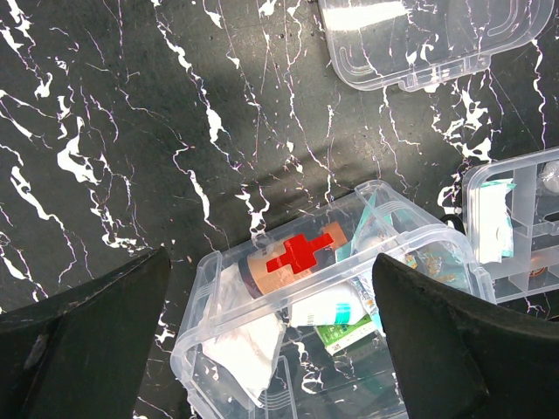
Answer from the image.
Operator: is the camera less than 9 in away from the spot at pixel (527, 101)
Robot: Nope
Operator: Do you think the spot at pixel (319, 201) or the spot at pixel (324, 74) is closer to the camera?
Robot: I'd say the spot at pixel (324, 74).
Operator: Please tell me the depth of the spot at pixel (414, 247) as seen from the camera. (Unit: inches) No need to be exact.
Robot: I'd say 8 in.
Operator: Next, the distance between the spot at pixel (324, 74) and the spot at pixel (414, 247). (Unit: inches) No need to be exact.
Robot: About 6 in.
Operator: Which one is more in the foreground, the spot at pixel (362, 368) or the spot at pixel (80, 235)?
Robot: The spot at pixel (80, 235) is in front.
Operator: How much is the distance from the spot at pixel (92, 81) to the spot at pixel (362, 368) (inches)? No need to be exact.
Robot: About 16 in.
